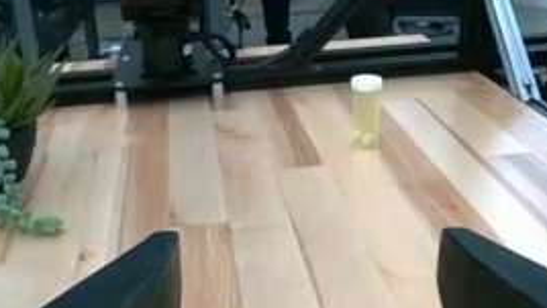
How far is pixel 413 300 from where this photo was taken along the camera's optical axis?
0.39 meters

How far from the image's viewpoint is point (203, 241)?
0.46 meters

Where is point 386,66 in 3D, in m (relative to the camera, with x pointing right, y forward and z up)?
(0.133, 0.788, 0.104)

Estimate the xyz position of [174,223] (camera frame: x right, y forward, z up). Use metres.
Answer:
(-0.074, 0.489, -0.051)

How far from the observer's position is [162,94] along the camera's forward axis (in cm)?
76.0

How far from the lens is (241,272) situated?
428mm

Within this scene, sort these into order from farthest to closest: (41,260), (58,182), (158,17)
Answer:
(158,17) > (58,182) > (41,260)

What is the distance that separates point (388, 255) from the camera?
43.9cm

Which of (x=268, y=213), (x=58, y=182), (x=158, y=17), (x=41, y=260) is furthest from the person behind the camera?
(x=158, y=17)

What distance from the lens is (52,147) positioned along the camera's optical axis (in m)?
0.63

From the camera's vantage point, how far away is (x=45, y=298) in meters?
0.41

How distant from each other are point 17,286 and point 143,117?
308mm

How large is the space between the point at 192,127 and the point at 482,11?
0.36 metres

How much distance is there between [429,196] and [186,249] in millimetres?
191

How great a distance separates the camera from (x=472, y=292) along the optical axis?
0.302 ft

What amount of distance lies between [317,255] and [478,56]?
44.2 cm

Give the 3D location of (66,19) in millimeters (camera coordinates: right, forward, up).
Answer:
(-703, 2211, 456)

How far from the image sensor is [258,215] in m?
0.49

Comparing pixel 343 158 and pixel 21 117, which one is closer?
pixel 21 117

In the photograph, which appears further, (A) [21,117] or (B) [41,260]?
(A) [21,117]

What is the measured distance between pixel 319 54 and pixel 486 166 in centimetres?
30.2

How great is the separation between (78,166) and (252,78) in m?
0.26
